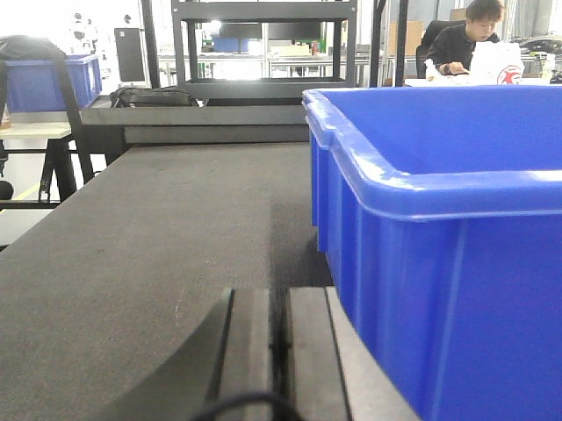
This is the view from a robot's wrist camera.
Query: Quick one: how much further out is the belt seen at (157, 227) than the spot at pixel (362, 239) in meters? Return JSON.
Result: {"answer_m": 0.342}
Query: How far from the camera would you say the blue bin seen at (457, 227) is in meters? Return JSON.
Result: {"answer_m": 0.192}
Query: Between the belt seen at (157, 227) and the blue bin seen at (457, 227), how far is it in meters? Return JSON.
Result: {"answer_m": 0.449}
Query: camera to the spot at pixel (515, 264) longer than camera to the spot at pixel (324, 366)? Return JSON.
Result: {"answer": true}
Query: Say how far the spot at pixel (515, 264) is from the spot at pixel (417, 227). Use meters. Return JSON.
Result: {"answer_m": 0.051}
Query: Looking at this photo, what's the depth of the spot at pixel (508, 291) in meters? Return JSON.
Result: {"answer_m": 0.207}
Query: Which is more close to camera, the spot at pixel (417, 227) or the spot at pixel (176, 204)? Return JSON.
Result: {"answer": "spot at pixel (417, 227)"}
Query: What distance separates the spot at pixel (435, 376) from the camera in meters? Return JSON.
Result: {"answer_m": 0.223}
